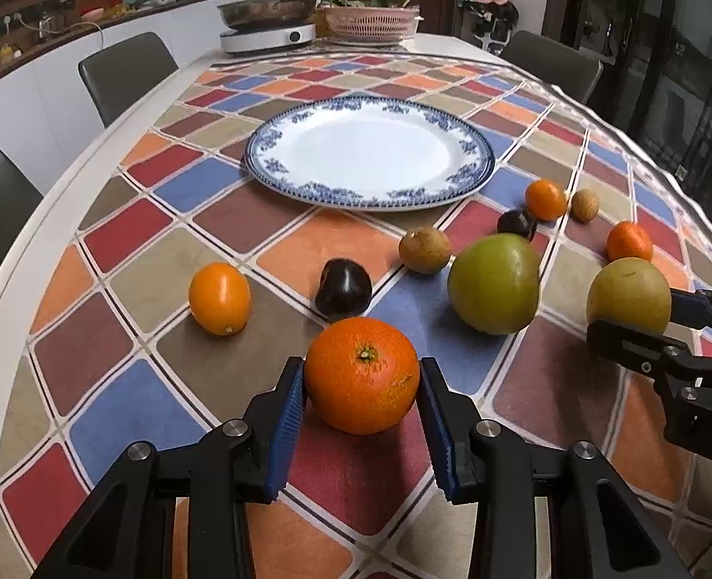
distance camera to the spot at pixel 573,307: 6.7 inches
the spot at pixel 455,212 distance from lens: 8.7 inches
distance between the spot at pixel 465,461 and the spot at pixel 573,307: 5.9 inches
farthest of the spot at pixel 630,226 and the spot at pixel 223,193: The spot at pixel 223,193
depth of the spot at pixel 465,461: 2.7 inches
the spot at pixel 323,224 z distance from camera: 8.3 inches
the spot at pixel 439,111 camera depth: 12.4 inches
